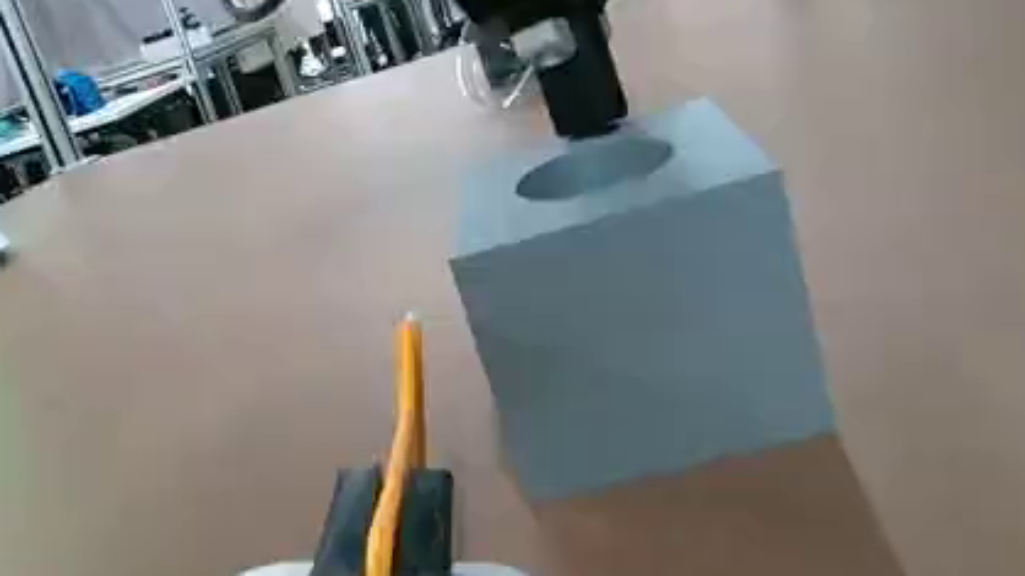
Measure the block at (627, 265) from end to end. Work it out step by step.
Real span ~ 10.3 cm
Endpoints: (595, 140), (681, 470)
Apparent span = sqrt((681 - 595)**2 + (470 - 140)**2) = 341 px
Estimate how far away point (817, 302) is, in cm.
34.0
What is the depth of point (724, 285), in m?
0.248
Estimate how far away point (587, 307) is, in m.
0.252
